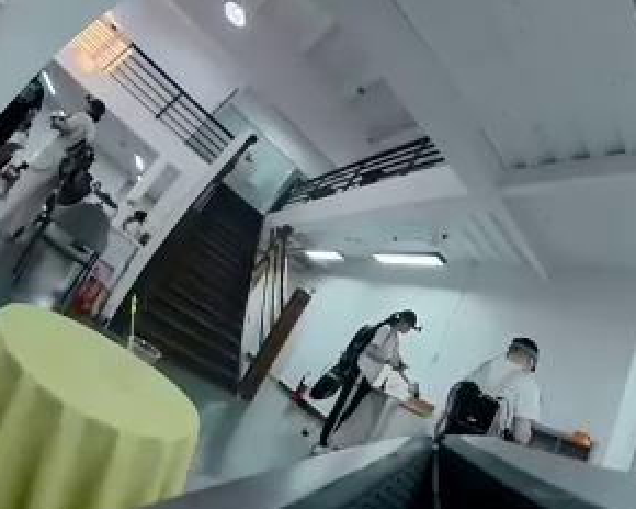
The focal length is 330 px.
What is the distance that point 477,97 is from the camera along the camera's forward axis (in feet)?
6.08

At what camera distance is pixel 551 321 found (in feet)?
7.73

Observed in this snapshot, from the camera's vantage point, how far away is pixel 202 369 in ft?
10.72

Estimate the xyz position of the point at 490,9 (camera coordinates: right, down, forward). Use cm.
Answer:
(78.5, -131.0, 135.5)

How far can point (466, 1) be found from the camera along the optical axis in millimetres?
1407

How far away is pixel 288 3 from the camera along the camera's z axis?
621.6 centimetres

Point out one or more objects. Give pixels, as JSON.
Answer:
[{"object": "table", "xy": [58, 433]}]

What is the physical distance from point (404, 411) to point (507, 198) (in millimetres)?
1991

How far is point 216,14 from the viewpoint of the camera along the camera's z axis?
22.000 ft

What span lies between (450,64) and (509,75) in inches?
14.98

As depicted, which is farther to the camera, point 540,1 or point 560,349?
point 560,349

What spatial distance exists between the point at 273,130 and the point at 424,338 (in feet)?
23.06

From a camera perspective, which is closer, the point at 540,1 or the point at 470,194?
the point at 540,1

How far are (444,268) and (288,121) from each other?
222.23 inches

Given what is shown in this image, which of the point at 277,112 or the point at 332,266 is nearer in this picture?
the point at 332,266

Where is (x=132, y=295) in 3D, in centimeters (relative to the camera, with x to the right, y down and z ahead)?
(-162.9, 32.7, 292.3)

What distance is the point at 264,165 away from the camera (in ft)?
29.72

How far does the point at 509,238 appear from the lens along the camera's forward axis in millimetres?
2784
